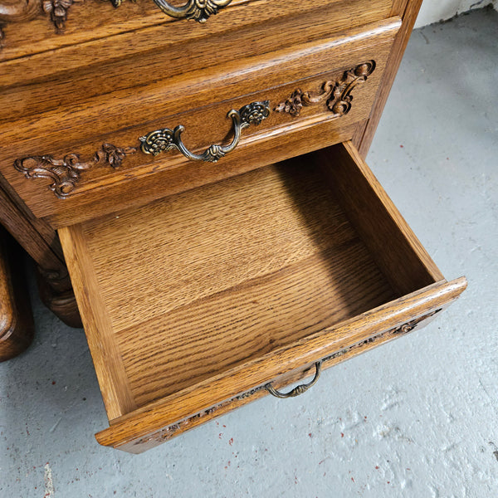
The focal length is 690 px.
1. How far into the scene is the drawer edge lip located at <282, 356>, counting from the camera? I need it in m.
0.632 m
2. How far into the scene is the open drawer, counting from the camera? I need it in m.
0.783 m
3. How far into the scene is the metal hardware located at <213, 150>, counting from the camera? I need it in m.
0.664 m
4. How far into the scene is the carved wood rosette located at <70, 167>, counting from the camera? I need it in m.
0.623 m
5. What's the end-to-end length of the carved wood rosette located at <70, 167>? I need it in m.
0.104 m
